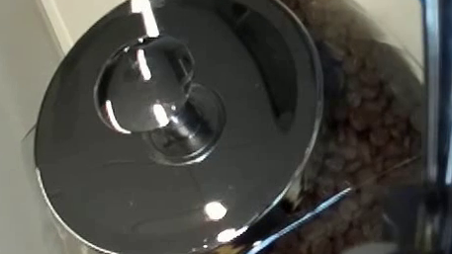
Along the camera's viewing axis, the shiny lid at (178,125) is 29.8cm out.
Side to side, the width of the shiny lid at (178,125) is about 12.6cm.
